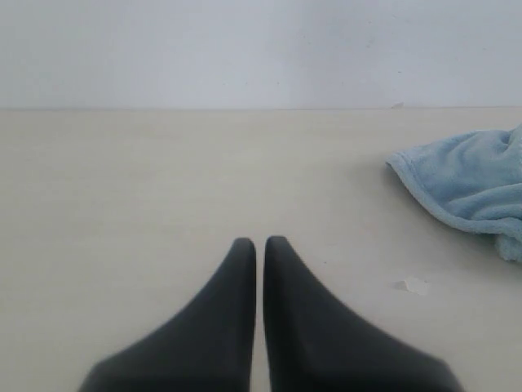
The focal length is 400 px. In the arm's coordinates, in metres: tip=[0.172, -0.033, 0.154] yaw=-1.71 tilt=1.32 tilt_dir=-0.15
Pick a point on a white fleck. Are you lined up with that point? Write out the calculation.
White fleck: pixel (414, 285)
Spot straight below the gripper: below the picture
Error right in the picture ≈ 0.148 m
Error up in the picture ≈ 0.160 m
Picture right, in the arm's axes = (cos(yaw), sin(yaw)) = (cos(-1.71), sin(-1.71)) = (-0.139, -0.990)
Picture up, in the arm's axes = (-sin(yaw), cos(yaw)) = (0.990, -0.139)
Move = error right × picture right + error up × picture up = 0.148 × (-0.139, -0.990) + 0.160 × (0.990, -0.139) = (0.138, -0.169) m
Target = tip + move = (0.172, -0.033) + (0.138, -0.169) = (0.310, -0.202) m
Length of the move = √(0.138² + (-0.169)²) = 0.218 m
Lined up (within 0.02 m)? 0.218 ≥ 0.02, so no
